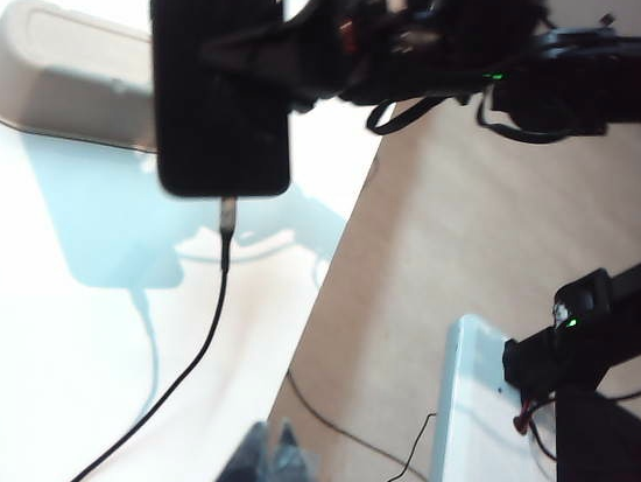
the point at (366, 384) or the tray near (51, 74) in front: the tray near (51, 74)
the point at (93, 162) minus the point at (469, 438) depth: -7.1 centimetres
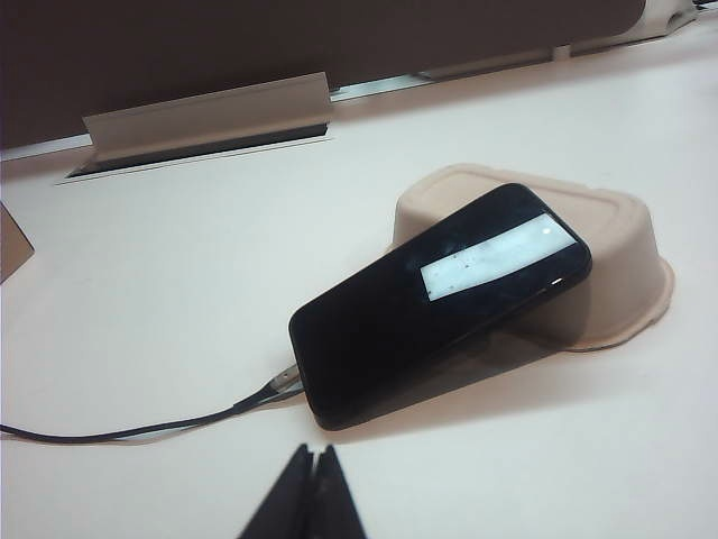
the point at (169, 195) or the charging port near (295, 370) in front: the charging port near (295, 370)
